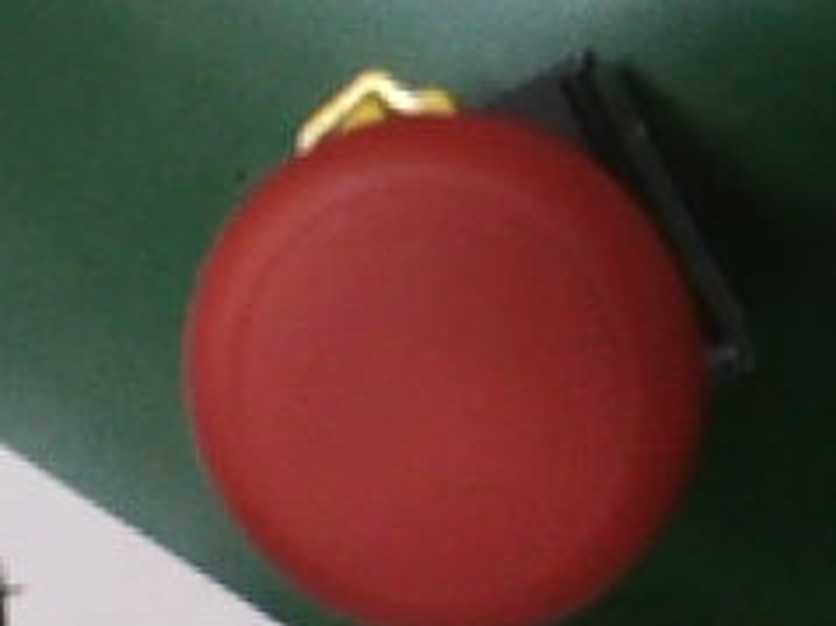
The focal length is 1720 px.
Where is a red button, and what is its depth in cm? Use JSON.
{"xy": [442, 351], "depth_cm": 12.8}
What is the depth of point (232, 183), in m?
0.203
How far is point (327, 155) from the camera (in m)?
0.131
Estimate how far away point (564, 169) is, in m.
0.128
